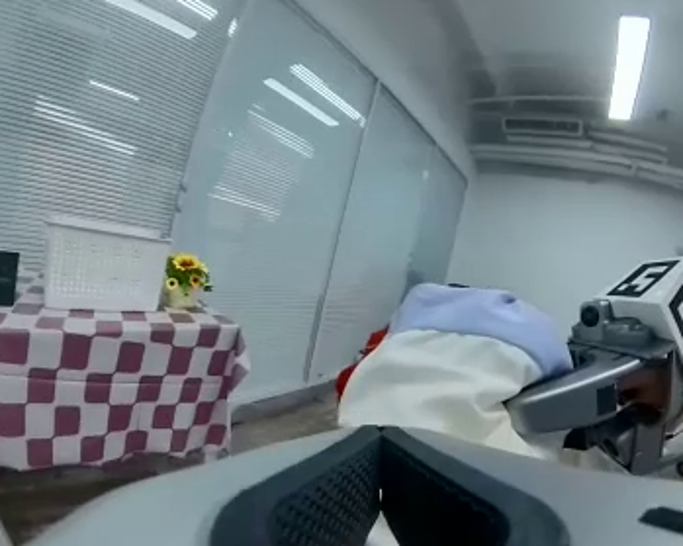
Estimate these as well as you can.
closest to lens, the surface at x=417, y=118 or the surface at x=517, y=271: surface at x=417, y=118
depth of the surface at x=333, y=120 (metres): 1.85
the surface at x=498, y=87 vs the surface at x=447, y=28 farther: surface at x=498, y=87
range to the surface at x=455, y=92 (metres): 2.86
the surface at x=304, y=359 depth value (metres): 2.14
